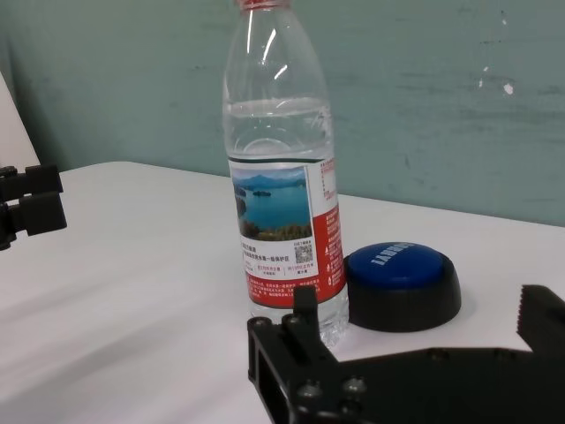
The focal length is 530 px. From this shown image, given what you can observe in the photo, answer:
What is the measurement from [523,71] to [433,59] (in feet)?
0.290

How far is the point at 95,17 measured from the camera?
92.8 cm

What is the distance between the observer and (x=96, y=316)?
419 mm

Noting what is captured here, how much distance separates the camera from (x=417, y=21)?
53.0 centimetres

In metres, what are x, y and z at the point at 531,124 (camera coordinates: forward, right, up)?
(0.490, 0.219, 0.087)

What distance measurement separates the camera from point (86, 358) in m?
0.364

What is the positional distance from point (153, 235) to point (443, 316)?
0.343 metres

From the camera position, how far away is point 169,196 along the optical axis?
72.8 cm

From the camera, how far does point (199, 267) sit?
491 mm

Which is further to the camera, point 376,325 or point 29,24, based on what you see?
point 29,24

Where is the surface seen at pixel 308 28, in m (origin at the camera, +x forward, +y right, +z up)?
(0.621, 0.021, 0.221)

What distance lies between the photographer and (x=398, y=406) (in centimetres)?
10.2

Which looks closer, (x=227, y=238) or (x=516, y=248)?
(x=516, y=248)

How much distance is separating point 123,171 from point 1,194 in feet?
1.960

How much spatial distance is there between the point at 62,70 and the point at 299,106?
94.3cm

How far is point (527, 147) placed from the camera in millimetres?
499

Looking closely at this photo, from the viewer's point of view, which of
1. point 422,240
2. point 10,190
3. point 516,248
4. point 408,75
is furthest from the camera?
point 408,75
